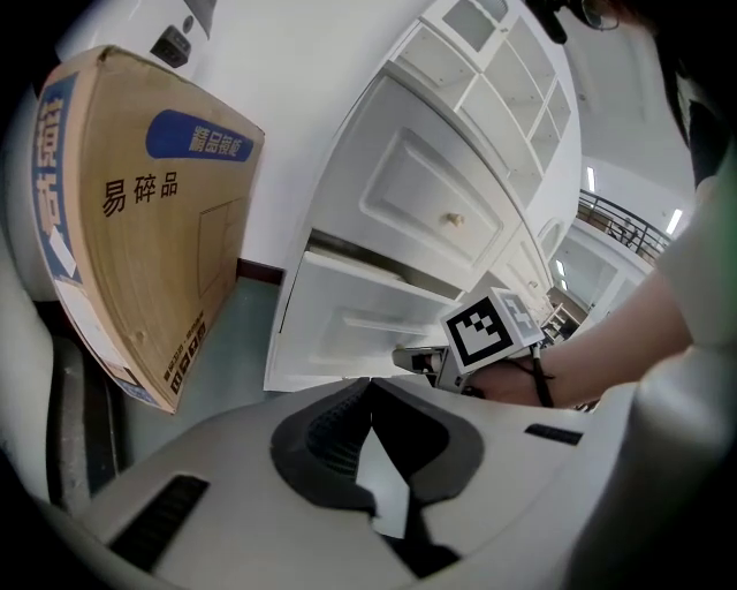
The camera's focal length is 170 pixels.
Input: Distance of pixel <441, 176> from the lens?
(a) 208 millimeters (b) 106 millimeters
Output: a
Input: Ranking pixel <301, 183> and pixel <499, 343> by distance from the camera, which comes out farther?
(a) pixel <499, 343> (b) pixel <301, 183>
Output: b
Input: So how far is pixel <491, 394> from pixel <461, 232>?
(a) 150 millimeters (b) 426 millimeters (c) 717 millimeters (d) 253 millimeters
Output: d
